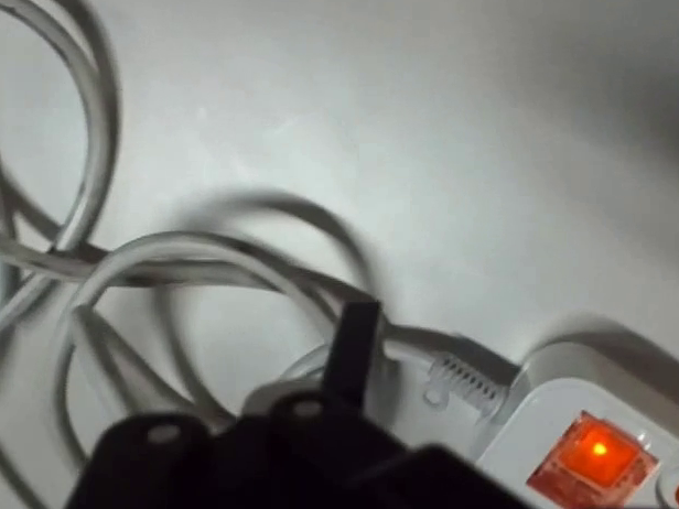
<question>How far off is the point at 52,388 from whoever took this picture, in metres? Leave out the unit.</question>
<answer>0.343</answer>
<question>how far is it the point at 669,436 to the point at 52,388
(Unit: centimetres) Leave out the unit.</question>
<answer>23.9</answer>
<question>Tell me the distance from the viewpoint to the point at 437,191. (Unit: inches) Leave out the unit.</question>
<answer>12.1</answer>
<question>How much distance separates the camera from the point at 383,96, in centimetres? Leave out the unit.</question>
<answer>30.4</answer>
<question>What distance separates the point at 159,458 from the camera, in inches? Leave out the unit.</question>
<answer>4.2</answer>
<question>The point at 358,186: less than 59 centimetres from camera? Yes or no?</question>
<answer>Yes.</answer>
